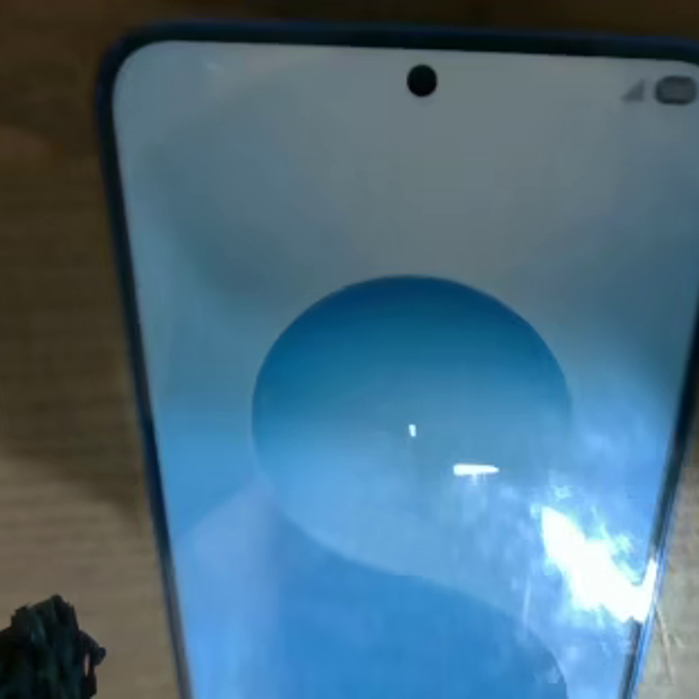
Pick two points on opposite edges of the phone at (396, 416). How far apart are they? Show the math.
Real span ≈ 7.6 cm
Edge pixels: (142, 416), (686, 416)
Span in pixels = 686 − 142 = 544 px
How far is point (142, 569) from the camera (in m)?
0.119
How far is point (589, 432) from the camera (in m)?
0.100
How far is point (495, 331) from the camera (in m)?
0.094
